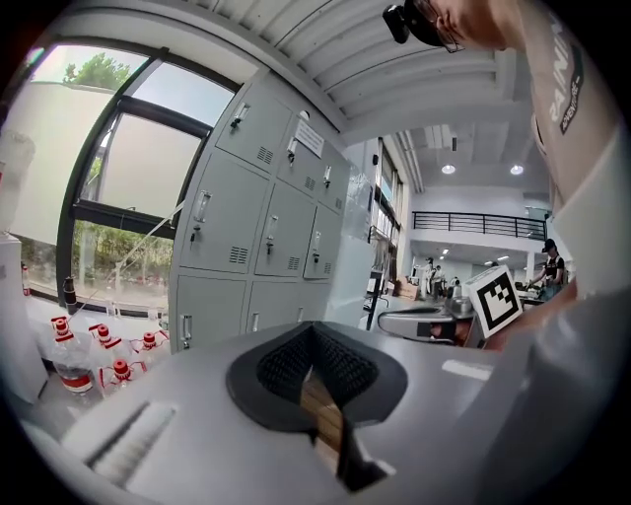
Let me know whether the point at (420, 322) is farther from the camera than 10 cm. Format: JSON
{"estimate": true}
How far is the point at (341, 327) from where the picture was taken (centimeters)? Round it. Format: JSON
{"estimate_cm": 10}
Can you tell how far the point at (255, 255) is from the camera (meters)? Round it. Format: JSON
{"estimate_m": 0.61}
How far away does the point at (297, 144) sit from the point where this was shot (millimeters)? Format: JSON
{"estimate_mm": 696}
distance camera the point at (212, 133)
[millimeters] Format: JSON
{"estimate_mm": 402}
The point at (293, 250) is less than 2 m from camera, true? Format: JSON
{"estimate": true}
